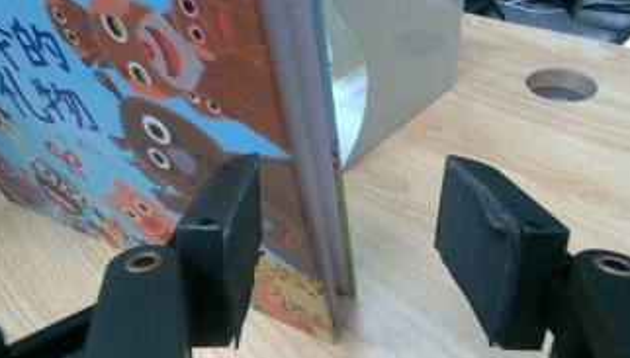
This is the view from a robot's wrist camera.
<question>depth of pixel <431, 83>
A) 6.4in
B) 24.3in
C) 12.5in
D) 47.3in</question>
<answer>C</answer>
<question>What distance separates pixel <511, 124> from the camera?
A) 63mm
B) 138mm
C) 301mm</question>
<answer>C</answer>
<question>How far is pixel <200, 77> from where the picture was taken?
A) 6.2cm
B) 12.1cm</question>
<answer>B</answer>
